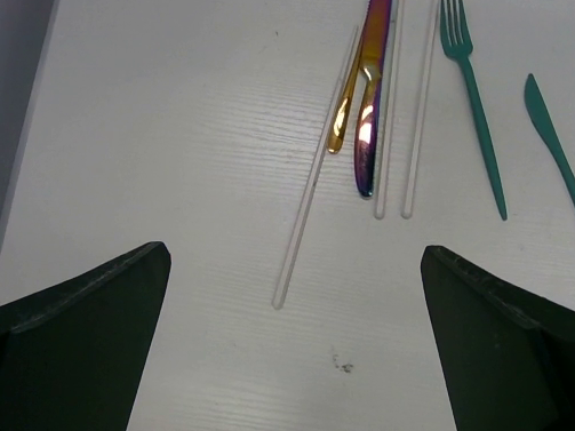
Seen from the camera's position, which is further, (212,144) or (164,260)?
(212,144)

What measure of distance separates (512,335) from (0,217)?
1.351ft

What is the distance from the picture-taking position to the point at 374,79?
343 millimetres

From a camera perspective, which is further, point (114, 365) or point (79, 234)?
point (79, 234)

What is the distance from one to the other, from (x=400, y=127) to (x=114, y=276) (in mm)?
275

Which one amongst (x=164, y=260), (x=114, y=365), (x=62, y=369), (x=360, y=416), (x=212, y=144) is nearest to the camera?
(x=62, y=369)

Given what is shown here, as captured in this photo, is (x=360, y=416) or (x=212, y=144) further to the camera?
(x=212, y=144)

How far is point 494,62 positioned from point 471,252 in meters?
0.15

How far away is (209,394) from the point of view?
334mm

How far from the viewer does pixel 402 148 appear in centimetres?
33.9

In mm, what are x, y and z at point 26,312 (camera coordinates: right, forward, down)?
(-51, 90, 19)

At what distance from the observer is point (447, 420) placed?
31.3 centimetres

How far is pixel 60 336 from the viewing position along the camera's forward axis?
0.294 feet

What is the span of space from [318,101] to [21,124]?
263mm

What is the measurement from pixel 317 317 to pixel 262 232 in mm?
75

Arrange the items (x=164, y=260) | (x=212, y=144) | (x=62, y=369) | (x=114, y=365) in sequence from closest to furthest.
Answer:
1. (x=62, y=369)
2. (x=114, y=365)
3. (x=164, y=260)
4. (x=212, y=144)

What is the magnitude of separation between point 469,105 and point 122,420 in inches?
12.49

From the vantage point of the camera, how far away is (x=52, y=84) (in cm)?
37.7

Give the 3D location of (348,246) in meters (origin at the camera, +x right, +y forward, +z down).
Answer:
(0.046, 0.335, 0.023)

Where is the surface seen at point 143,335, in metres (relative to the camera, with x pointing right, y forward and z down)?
(-0.041, 0.131, 0.035)

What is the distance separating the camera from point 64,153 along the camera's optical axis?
36.9cm

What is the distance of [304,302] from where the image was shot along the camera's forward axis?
1.095ft

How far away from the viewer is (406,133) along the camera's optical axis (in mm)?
340
